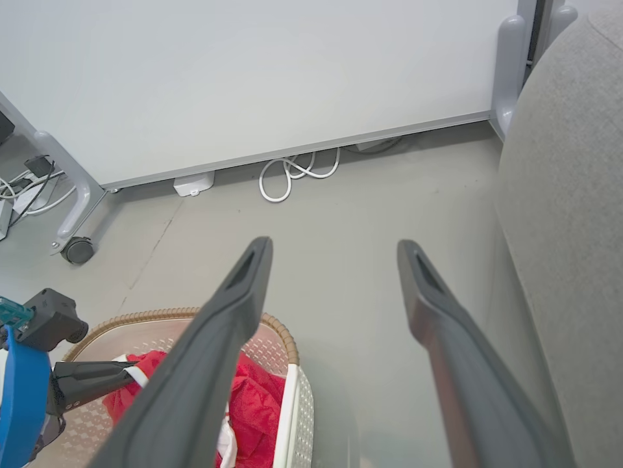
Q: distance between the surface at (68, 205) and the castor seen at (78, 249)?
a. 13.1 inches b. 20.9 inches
a
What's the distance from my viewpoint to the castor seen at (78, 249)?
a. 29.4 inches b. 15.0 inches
a
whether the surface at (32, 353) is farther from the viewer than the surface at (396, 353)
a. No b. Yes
a
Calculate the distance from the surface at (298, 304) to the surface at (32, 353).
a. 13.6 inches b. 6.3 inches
a
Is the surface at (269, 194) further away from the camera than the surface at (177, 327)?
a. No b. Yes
b
